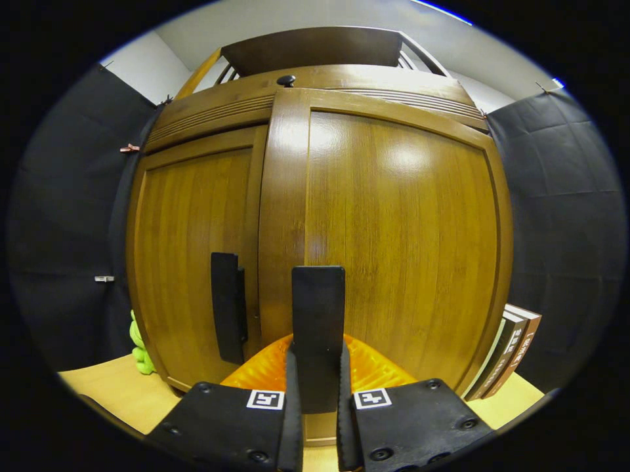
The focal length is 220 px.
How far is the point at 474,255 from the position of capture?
0.17 meters

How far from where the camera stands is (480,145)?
17.6cm

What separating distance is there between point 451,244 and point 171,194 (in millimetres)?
357

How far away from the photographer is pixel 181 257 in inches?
9.50

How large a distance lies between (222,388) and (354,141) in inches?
8.29

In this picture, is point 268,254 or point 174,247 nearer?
point 268,254

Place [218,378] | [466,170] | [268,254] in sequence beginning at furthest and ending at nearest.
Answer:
1. [218,378]
2. [466,170]
3. [268,254]

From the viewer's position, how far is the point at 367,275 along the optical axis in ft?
0.54

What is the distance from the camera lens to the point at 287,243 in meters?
0.15

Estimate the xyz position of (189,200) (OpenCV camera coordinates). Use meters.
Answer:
(-0.168, -0.054, 0.243)

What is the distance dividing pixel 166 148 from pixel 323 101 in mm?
276

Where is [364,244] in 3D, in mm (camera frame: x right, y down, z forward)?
(40, 7, 166)

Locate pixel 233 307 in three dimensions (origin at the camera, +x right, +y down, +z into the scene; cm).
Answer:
(-8.2, 8.1, 18.9)

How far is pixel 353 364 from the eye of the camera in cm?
9.2

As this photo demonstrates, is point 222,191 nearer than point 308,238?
No

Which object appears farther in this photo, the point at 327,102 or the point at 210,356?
the point at 210,356

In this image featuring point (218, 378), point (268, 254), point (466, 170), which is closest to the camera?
point (268, 254)

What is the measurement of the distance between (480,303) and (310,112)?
290 millimetres

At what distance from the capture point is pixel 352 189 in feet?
0.54

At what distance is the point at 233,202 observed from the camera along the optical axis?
23.2cm

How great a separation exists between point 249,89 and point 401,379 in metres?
0.40

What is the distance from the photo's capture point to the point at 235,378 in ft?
0.24

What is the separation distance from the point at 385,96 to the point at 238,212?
254 mm
